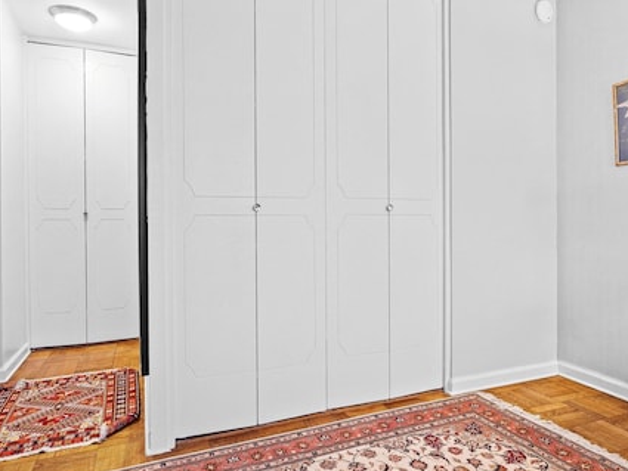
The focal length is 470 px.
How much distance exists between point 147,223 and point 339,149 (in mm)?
1083

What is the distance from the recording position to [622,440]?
2.20 meters

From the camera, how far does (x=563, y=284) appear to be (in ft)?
10.4

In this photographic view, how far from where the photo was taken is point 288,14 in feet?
8.09

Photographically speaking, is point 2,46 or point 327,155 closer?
point 327,155

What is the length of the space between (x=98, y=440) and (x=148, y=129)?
59.4 inches

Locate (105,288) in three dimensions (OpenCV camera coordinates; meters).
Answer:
(-1.85, 0.47, 4.22)

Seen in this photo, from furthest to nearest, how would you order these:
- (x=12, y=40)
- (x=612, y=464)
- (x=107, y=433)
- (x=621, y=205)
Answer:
(x=12, y=40), (x=621, y=205), (x=107, y=433), (x=612, y=464)

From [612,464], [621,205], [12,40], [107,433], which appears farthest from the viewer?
[12,40]

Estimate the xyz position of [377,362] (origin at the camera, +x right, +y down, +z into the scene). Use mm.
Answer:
(371, 735, 2719)

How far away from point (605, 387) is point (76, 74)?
4.64 m

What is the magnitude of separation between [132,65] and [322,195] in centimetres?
276

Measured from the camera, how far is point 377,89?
2.69 metres

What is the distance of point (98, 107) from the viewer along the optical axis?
418 cm

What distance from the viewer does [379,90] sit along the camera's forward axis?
8.85ft

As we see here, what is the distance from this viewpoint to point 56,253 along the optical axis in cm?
405

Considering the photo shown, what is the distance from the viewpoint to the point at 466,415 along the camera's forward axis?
2493 mm

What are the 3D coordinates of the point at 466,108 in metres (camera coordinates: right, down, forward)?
(0.95, -0.79, 2.89)

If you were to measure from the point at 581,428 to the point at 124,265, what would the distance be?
12.1 feet

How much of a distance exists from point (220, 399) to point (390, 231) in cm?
130

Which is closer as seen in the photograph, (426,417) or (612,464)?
(612,464)

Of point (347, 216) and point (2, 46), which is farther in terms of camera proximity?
point (2, 46)

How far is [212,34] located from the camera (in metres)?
2.31
